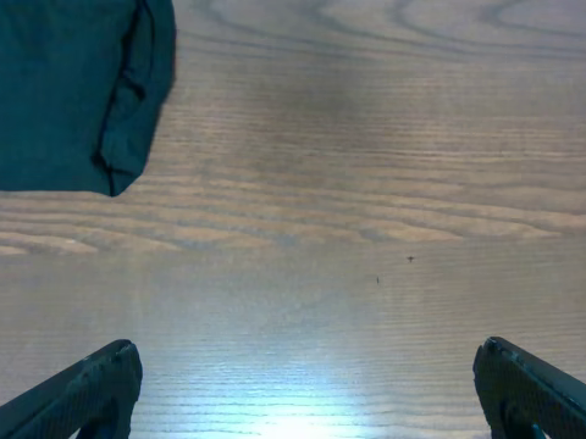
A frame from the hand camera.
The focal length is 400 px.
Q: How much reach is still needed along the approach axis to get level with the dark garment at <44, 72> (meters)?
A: 0.292 metres.
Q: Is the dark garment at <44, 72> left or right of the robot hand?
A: Left.
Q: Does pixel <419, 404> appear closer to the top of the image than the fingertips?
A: No.
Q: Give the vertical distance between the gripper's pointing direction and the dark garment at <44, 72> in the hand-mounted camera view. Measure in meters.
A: Up: 0.037 metres.
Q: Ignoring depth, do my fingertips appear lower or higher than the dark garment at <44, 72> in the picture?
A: Lower.
